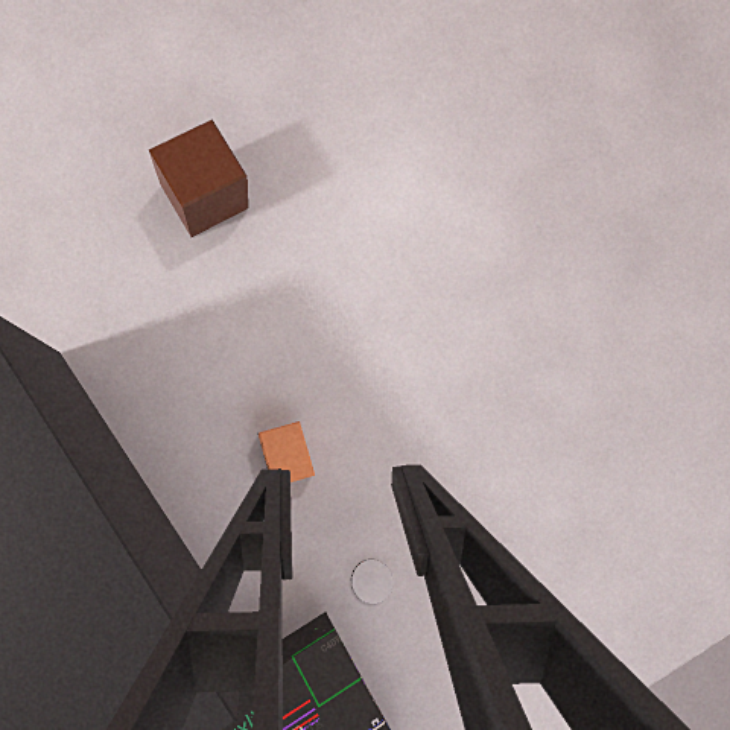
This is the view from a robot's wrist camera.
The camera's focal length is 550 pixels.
The coin is the target. How far do I shift sideways and vertically to align? (Unit: millimeters) -> 32 millimetres to the right / 143 millimetres down
What's the straight-line gap from fingertip to the block located at (286, 450)? (Unit: millimeters) -> 153 millimetres
The gripper must shift which way to line up with the cube located at (201, 177), left or right? -> Left
Straight-line distance, gripper fingertips to pixel (2, 385)? (Unit: millimeters) -> 136 millimetres
For alignment with pixel (642, 15), is a left correction of the hand required? (yes/no) -> No
How far forward is the coin, measured from the fingertips along where the gripper points? (Unit: millimeters) -> 105 millimetres
Along the approach vector, what's the offset from the TCP to the cube located at (201, 177)? (Unit: millimeters) -> 193 millimetres
By how much should the gripper move forward to bring its tips level with pixel (642, 15)? (Unit: millimeters) -> 316 millimetres
